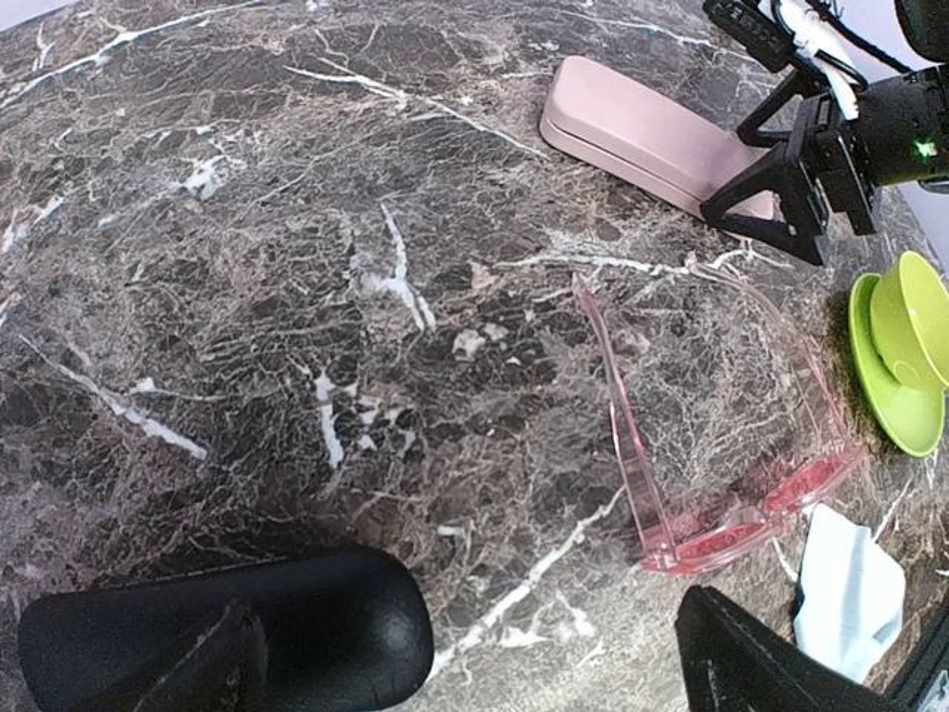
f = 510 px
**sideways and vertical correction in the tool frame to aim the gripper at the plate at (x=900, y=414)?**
It's 0.329 m right and 0.067 m down in the gripper's frame.

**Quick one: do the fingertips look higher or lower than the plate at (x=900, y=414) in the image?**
The fingertips are lower in the image.

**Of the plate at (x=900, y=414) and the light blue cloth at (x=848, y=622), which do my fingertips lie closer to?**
That's the light blue cloth.

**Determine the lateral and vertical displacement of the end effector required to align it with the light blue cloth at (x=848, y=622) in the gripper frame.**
Go 0.236 m right and 0.151 m down.

